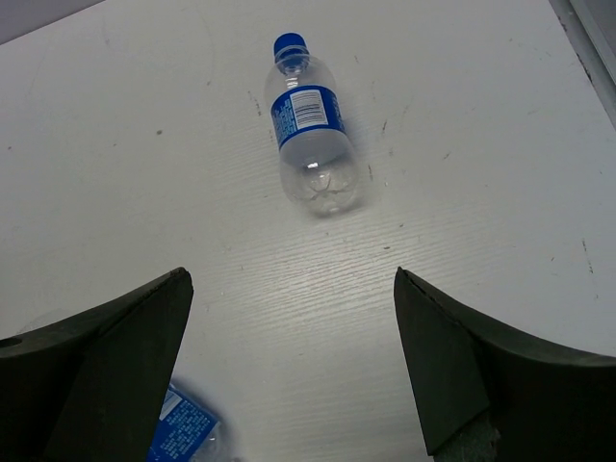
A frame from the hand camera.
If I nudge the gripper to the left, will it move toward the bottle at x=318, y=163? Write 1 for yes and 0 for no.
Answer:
0
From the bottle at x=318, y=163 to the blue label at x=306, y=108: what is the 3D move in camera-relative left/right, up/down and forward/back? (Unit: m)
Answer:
0.009 to the left, 0.039 up and 0.018 back
